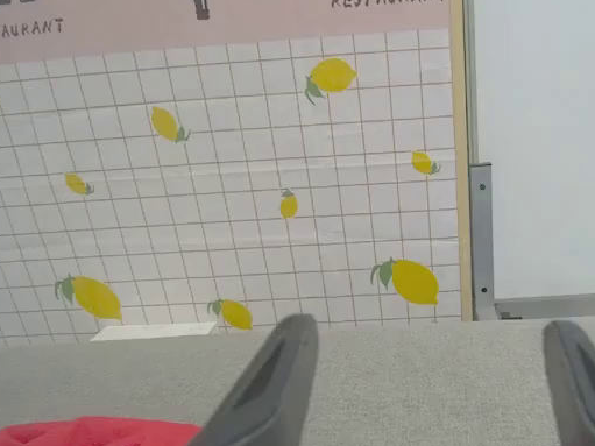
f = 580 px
Report the depth value at the point at column 61, row 207.
A) 109 cm
B) 281 cm
C) 449 cm
D) 175 cm
=> A) 109 cm
Depth of the point at column 249, row 103 from the viewer?
A) 22 cm
B) 97 cm
C) 46 cm
=> B) 97 cm
Is the point at column 348, row 439 nearer to the camera than the point at column 32, row 289, or the other way round?
A) the point at column 348, row 439
B) the point at column 32, row 289
=> A) the point at column 348, row 439
The point at column 61, row 207 and the point at column 348, row 439: distance?
A) 88 cm
B) 182 cm
=> A) 88 cm
How far would I have to move to get from the point at column 177, row 296 to the point at column 242, row 298 in a straight line?
A) 7 cm
B) 20 cm
C) 12 cm
D) 34 cm
=> C) 12 cm
Quick one: depth of the point at column 174, row 382?
A) 10 cm
B) 46 cm
C) 21 cm
=> B) 46 cm
the depth at the point at column 242, row 298?
A) 157 cm
B) 73 cm
C) 231 cm
D) 107 cm
=> D) 107 cm
